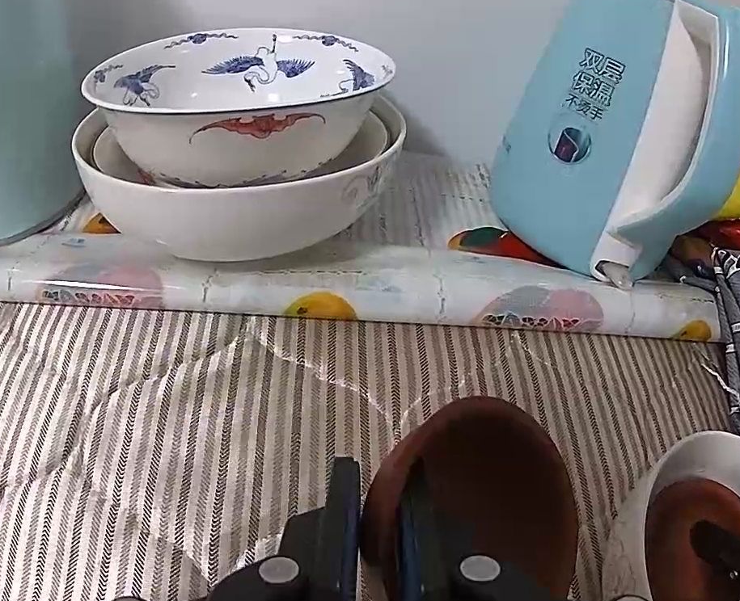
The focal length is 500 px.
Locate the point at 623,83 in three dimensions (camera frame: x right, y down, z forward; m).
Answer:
(0.143, -0.127, 0.238)

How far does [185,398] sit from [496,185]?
0.820 ft

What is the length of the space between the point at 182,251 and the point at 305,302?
6.9cm

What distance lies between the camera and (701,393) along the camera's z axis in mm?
274

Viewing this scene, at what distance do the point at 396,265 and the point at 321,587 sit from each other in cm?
21.8

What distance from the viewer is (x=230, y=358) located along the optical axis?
0.800ft

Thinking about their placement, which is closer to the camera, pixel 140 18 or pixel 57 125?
pixel 57 125

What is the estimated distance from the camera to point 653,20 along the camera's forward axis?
21.2 centimetres

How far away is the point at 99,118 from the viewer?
0.842ft

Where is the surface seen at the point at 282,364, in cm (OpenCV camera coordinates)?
(-4.4, 3.2, 24.7)

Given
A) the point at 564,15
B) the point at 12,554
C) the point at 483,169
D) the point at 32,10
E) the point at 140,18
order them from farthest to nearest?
1. the point at 483,169
2. the point at 140,18
3. the point at 564,15
4. the point at 32,10
5. the point at 12,554

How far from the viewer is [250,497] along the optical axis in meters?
0.197

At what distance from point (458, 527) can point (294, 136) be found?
18.9cm

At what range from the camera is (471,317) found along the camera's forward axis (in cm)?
26.6

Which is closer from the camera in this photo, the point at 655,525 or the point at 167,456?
the point at 655,525

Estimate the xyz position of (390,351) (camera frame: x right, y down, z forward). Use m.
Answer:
(0.011, 0.027, 0.261)

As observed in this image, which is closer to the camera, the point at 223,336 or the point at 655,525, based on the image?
the point at 655,525

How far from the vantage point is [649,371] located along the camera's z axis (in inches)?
11.00

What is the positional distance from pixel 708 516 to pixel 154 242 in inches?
11.74

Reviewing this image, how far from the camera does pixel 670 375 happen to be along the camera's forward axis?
0.920ft

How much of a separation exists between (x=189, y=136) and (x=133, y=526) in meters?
0.173

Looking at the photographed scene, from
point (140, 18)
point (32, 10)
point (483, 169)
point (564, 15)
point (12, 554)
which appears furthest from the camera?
point (483, 169)

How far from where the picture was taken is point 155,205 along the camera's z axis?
0.206 meters
